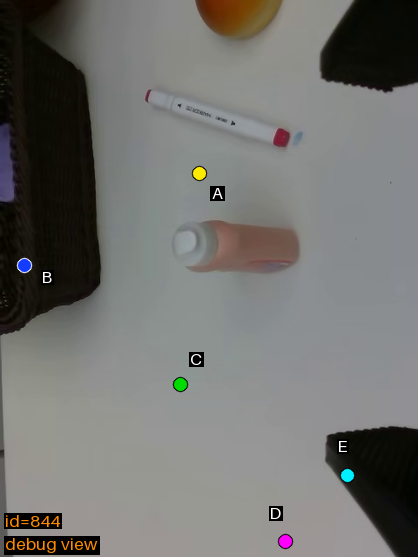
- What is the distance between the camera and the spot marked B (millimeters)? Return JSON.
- {"result_mm": 418}
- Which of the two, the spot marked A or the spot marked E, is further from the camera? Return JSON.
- {"result": "spot marked A"}
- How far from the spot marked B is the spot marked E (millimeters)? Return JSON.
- {"result_mm": 387}
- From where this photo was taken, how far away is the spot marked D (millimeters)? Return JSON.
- {"result_mm": 394}
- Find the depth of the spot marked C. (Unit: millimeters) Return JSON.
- {"result_mm": 465}
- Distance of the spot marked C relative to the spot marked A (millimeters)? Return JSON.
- {"result_mm": 225}
